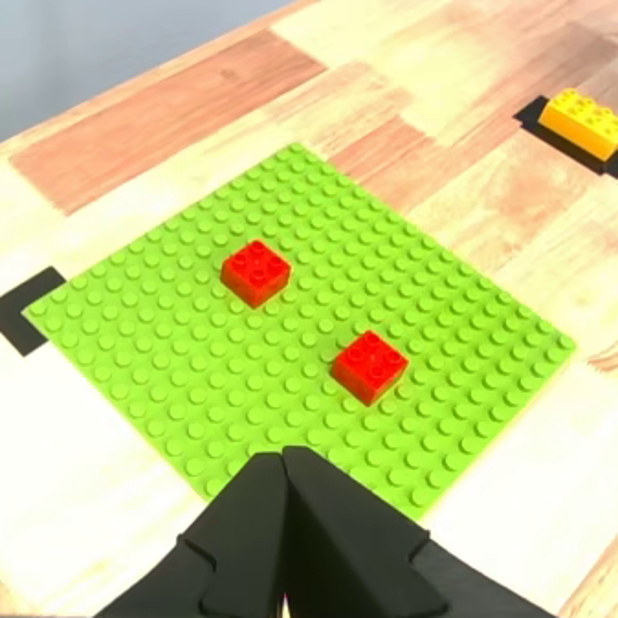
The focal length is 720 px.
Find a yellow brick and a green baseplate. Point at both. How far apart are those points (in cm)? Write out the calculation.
Yellow brick: at (587, 123), depth ≈ 57.9 cm
Green baseplate: at (224, 380), depth ≈ 42.9 cm
Gap in the image plane ≈ 35.8 cm
Depth gap = 57.9 − 42.9 = 15.0 cm
Total distance = √(gap in the image plane² + depth gap²) = √(35.8² + 15.0²) = 38.8 cm
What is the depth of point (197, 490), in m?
0.391
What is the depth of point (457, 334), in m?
0.463
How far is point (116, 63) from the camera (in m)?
1.294
